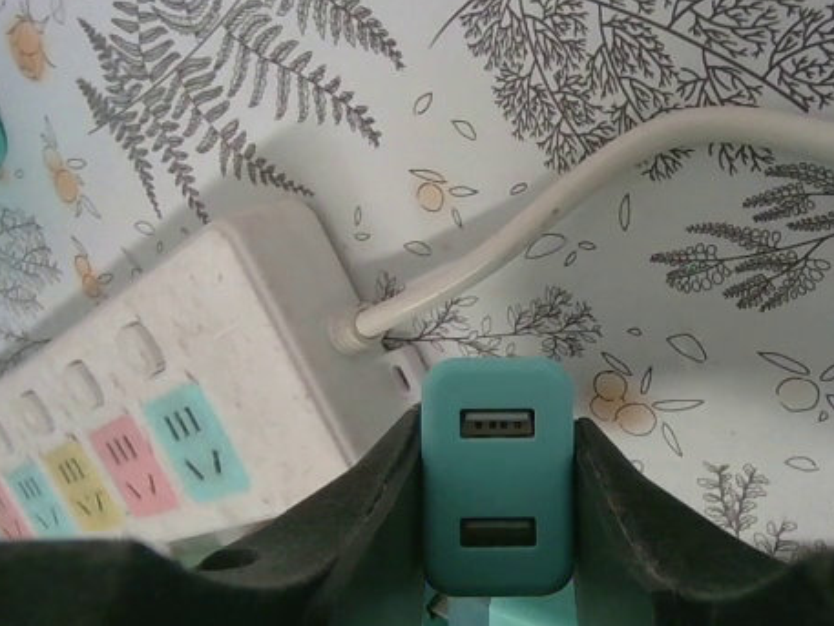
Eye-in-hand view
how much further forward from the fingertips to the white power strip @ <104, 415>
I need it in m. 0.047 metres
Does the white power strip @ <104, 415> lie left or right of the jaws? Left
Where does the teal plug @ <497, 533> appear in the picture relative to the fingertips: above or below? Below
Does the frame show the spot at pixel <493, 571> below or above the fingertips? Below
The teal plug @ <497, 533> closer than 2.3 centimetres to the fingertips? No
